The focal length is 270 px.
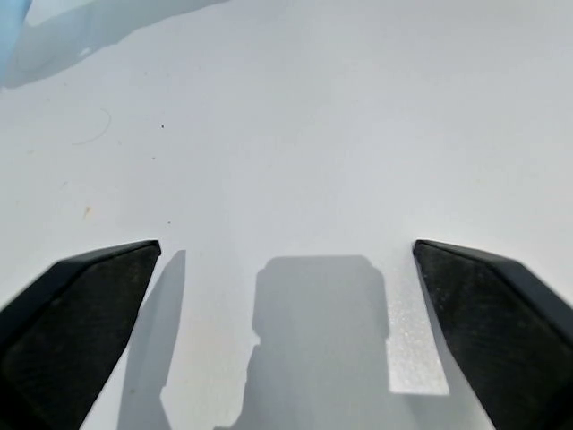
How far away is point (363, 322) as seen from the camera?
0.094 metres

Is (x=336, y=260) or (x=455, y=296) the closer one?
(x=455, y=296)

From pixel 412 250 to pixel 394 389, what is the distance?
47mm

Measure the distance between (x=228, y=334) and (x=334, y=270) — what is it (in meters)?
0.046

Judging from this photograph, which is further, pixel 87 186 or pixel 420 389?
pixel 87 186

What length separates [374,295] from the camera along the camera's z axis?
97mm

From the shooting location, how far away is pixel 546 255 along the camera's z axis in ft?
0.300

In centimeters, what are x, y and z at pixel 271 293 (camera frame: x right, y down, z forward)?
(-0.5, 2.4, 10.4)

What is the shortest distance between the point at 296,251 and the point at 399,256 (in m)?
0.039

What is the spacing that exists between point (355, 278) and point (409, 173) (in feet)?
0.165

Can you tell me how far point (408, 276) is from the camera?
0.320 feet

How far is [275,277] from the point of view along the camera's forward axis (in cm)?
10.6

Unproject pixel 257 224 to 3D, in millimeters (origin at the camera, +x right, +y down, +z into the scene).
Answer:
(-12, -3, 116)

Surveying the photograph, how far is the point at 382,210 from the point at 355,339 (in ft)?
0.165

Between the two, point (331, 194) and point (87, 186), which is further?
point (87, 186)

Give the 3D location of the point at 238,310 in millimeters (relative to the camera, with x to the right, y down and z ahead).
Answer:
(-18, 30, 103)

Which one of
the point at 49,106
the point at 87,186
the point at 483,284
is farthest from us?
the point at 49,106

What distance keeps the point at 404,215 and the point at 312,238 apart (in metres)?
0.037

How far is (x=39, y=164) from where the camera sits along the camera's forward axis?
0.160m

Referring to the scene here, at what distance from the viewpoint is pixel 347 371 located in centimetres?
9.0

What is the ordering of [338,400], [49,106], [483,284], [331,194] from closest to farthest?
[483,284] < [338,400] < [331,194] < [49,106]

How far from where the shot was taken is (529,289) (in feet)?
0.189

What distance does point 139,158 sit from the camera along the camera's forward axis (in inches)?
5.71
